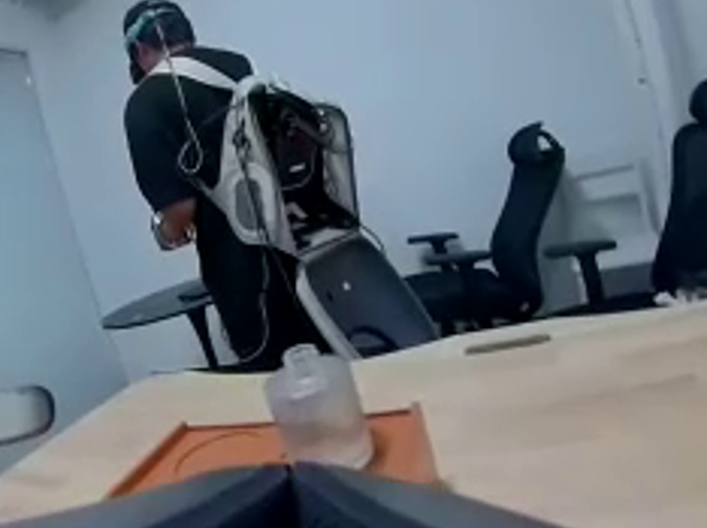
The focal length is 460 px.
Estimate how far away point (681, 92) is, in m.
1.329
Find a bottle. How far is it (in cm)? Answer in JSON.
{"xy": [312, 393], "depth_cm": 31.1}
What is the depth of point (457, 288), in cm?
175.9
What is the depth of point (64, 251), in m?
2.560
